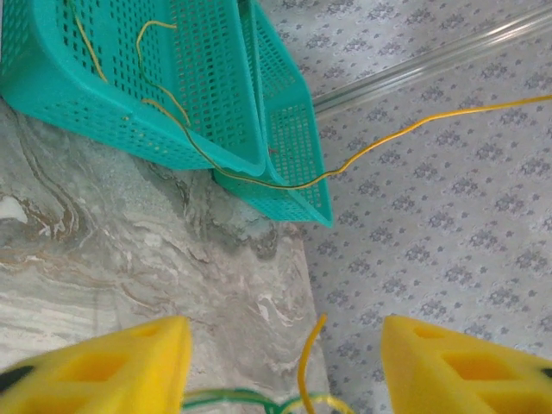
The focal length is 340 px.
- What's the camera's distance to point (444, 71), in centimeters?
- 77.5 cm.
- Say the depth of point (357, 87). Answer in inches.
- 32.7 in.
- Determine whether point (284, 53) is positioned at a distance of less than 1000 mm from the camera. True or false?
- True.
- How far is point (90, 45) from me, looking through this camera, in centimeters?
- 33.9 cm.
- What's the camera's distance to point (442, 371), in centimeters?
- 6.3 cm.
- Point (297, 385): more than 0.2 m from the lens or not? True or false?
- True.
